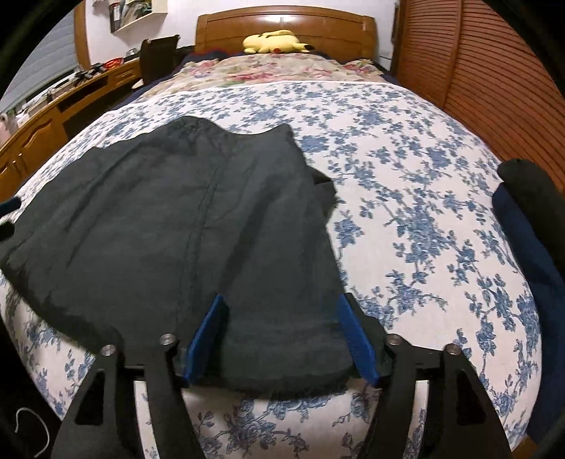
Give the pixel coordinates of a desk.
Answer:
[53, 109]

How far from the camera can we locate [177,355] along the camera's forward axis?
63 millimetres

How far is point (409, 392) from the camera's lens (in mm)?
42

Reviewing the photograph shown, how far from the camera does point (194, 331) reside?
79 mm

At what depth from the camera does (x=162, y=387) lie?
44 mm

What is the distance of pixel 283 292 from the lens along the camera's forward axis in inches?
5.23

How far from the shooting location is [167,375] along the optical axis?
0.050 m

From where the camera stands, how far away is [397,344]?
6.5cm

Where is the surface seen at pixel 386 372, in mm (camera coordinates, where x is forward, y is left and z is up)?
(55, -34, -43)

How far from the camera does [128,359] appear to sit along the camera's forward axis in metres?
0.054

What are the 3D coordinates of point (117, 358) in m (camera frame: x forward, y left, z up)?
(0.050, 0.056, -0.040)
